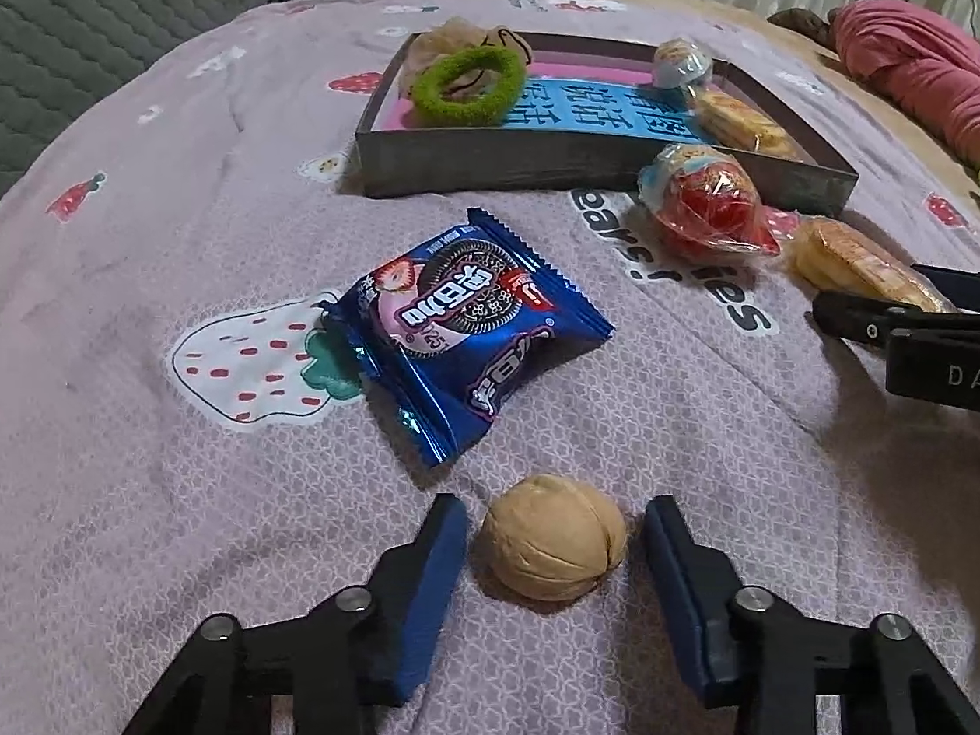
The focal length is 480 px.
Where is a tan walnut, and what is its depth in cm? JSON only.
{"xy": [556, 537], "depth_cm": 10.0}
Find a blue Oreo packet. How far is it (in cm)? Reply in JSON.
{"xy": [466, 324], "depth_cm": 13.3}
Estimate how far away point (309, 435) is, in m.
0.125
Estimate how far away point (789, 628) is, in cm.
6.5
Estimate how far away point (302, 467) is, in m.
0.119
